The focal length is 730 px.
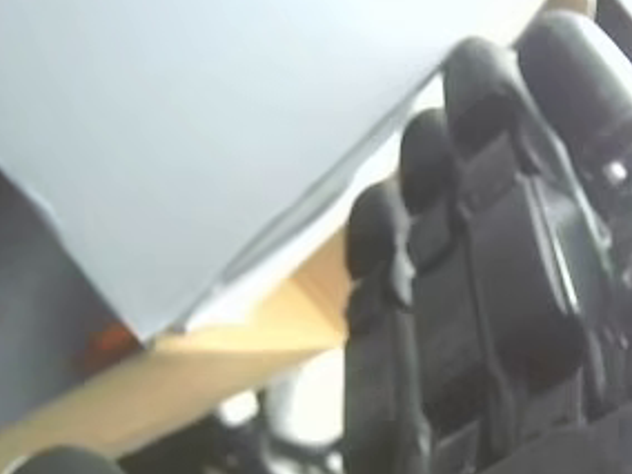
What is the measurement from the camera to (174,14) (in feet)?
0.58

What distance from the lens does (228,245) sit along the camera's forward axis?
165 millimetres

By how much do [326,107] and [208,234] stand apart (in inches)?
1.48

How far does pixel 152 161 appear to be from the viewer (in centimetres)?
17.4

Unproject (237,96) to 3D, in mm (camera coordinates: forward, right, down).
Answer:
(170, -16, -30)

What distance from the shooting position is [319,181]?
161mm

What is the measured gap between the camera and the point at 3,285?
451mm

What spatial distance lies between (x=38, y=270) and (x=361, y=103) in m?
0.35

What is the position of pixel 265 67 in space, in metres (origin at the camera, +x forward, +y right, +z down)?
(0.168, -0.010, -0.036)

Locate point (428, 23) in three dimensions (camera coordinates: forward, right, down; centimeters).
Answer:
(15.9, 2.4, -4.4)

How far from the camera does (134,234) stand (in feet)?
0.57

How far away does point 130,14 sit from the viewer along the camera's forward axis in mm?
181

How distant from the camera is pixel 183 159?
0.563ft

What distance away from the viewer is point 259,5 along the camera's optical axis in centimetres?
17.1
